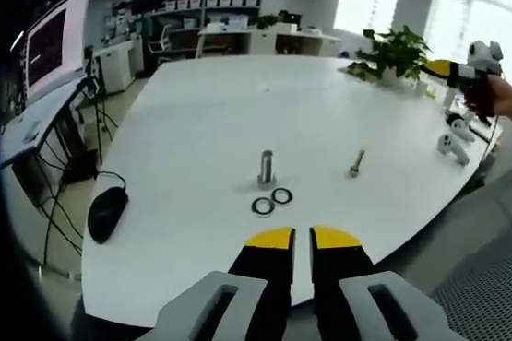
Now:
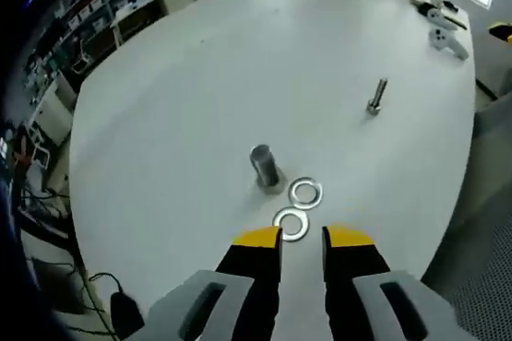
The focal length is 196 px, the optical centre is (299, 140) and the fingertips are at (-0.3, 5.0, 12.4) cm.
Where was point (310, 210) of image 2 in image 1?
[279, 206]
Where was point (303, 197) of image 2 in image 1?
[279, 198]
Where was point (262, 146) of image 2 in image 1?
[269, 151]
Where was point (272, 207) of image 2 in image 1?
[257, 195]
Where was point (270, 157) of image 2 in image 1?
[272, 158]
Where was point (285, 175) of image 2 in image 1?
[276, 180]
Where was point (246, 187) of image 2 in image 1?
[250, 179]
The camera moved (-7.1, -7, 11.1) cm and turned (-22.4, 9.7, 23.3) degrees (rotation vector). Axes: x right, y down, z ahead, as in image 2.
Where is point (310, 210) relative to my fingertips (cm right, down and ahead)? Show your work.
Match in image 1: (279, 206)
Lens distortion: small
Corrected for the turn = (279, 206) rotated by (22.4, -9.7, -23.3) degrees = (259, 138)
Parallax in y = 138 - 210 = -72 px
Pixels from centre = 138 - 140 = -2 px
Depth = (focal length × move down - pixels from centre × move ahead) / parallax = (196 × (-7) - (-2) × 11.1) / (-72) = (-1372 - (-22.2)) / (-72) = -1349.8 / (-72) = 18.7 cm
Right of the camera ≈ 1.1 cm
Down from the camera ≈ 7.0 cm
From the fingertips = (right, down, depth) - fingertips = (1.1, 7.0, 18.7) - (-0.3, 5.0, 12.4) = (1.4, 2.0, 6.3) cm
Between the fingers? no
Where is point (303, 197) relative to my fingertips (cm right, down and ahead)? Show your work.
Match in image 1: (279, 198)
Lens distortion: small
Corrected for the turn = (279, 198) rotated by (22.4, -9.7, -23.3) degrees = (256, 132)
Parallax in y = 132 - 197 = -65 px
Pixels from centre = 132 - 140 = -8 px
Depth = (focal length × move down - pixels from centre × move ahead) / parallax = (196 × (-7) - (-8) × 11.1) / (-65) = (-1372 - (-88.8)) / (-65) = -1283.2 / (-65) = 19.7 cm
Right of the camera ≈ 0.4 cm
Down from the camera ≈ 5.9 cm
From the fingertips = (right, down, depth) - fingertips = (0.4, 5.9, 19.7) - (-0.3, 5.0, 12.4) = (0.7, 0.9, 7.3) cm
Between the fingers? no
